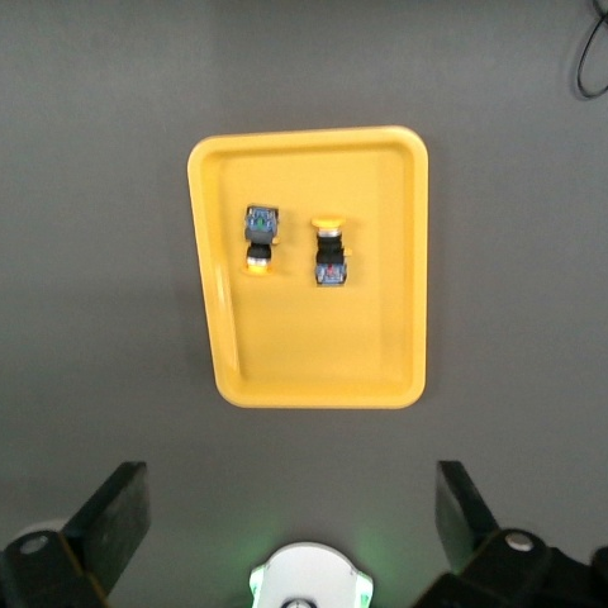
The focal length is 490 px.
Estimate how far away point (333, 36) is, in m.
0.52
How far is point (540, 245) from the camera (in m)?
0.56
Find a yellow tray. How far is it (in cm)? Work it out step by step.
Position in the image: (324, 361)
Edges: (308, 131), (308, 408)
Span in the image = 408 − 131 = 277 px
Physical span ≈ 34.0 cm
Depth = focal length × physical span ÷ span in the image = 490 × 34.0 ÷ 277 = 60.1 cm
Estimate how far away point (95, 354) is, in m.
0.68
